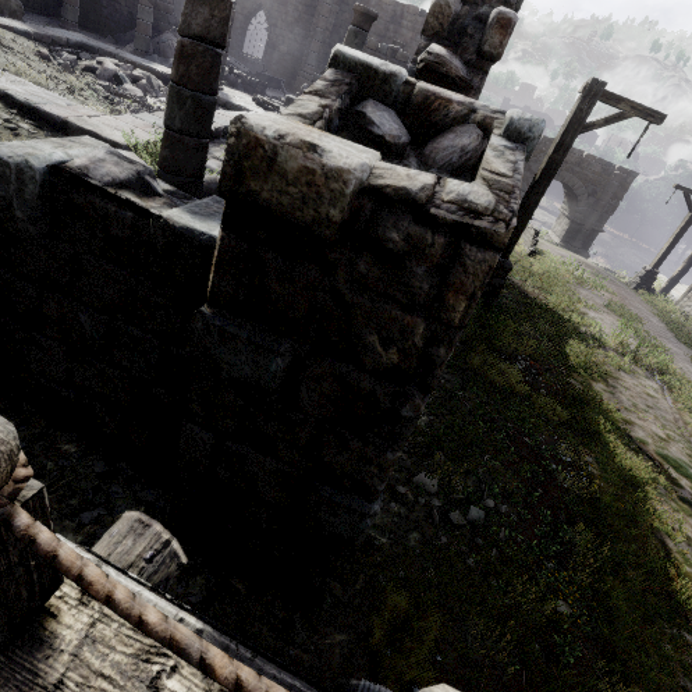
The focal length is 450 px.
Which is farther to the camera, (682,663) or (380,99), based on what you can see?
(682,663)

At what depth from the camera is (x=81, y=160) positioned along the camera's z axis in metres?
2.78

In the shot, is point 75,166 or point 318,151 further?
point 75,166

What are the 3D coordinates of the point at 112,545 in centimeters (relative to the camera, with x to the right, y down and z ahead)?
(-84, 71, 167)

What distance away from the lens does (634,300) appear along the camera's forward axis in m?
16.4

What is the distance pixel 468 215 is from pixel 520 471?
4.65 m

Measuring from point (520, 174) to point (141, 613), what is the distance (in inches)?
91.3

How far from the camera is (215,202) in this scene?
309 centimetres

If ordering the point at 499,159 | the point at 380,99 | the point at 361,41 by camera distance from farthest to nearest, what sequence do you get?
the point at 361,41 → the point at 380,99 → the point at 499,159

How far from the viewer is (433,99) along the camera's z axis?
2728 millimetres

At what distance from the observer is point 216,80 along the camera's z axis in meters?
5.01

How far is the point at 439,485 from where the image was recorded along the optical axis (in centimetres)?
510

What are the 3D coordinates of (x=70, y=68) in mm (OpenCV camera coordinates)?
(-7874, -7966, 12149)

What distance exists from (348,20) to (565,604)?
1233 inches

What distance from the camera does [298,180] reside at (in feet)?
6.57

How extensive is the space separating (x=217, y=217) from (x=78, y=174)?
0.86m

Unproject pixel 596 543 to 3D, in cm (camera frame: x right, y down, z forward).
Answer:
(283, 220, 521)

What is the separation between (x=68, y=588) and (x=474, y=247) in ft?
6.40

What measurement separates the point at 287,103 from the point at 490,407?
630 inches

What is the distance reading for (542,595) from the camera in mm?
4408

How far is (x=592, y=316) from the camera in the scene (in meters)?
11.9

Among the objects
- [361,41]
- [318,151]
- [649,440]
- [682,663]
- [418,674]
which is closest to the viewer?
[318,151]
